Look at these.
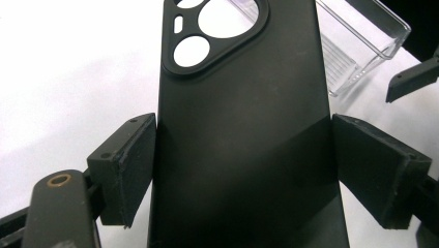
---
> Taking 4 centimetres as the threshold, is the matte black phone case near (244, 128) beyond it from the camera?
yes
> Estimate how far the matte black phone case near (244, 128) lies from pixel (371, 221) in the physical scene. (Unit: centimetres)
20.7 centimetres
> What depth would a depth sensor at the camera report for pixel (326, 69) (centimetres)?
29.8 centimetres
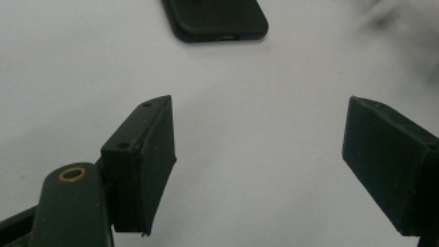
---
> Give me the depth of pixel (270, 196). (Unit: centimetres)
17.1 centimetres
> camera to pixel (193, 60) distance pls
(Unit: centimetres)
19.5 centimetres
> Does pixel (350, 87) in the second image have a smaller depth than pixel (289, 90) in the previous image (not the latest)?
no
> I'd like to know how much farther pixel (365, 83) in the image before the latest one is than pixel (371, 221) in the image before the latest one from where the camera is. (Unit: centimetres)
9.7 centimetres
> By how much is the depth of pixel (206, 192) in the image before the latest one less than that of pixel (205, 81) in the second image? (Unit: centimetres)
10.1 centimetres
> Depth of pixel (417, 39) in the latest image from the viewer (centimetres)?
32.0 centimetres
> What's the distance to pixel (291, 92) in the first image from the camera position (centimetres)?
9.5 centimetres
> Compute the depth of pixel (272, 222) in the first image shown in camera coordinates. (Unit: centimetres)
8.4 centimetres
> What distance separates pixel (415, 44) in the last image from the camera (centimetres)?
31.4 centimetres
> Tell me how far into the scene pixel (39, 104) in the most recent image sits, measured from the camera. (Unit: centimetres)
14.9 centimetres
